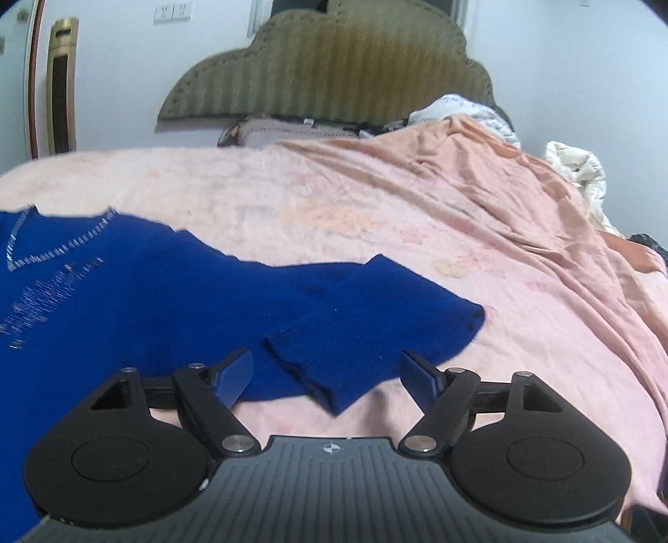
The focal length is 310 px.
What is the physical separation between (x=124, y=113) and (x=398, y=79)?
132.7cm

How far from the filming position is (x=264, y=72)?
1116 mm

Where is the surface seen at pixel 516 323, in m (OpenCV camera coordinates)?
(0.157, 0.037, 0.226)

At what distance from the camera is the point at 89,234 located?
0.838 ft

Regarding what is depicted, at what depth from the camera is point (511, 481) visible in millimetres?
41

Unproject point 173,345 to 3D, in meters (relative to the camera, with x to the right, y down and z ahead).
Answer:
(-0.096, 0.041, 0.171)

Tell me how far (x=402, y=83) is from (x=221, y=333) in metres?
1.567

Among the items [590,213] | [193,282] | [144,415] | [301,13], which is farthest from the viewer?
[301,13]

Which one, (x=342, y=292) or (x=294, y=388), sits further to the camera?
(x=342, y=292)

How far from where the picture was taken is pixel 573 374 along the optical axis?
0.181 m

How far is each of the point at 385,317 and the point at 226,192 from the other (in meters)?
0.281

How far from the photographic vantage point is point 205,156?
523 millimetres

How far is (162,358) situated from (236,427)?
0.127 m

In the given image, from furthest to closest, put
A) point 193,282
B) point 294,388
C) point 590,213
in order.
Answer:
point 590,213 > point 193,282 > point 294,388

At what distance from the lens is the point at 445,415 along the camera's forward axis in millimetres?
68

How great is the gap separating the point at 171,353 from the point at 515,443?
0.579 feet

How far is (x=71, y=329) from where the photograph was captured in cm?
16.0

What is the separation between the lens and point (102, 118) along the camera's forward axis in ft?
3.288

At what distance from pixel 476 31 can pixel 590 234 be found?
65.79 inches

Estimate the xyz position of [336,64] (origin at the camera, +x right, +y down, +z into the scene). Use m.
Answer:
(0.029, -0.980, 1.175)

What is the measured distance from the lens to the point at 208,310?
0.655 ft

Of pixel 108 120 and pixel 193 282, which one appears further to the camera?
pixel 108 120

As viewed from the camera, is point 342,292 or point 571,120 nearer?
point 342,292
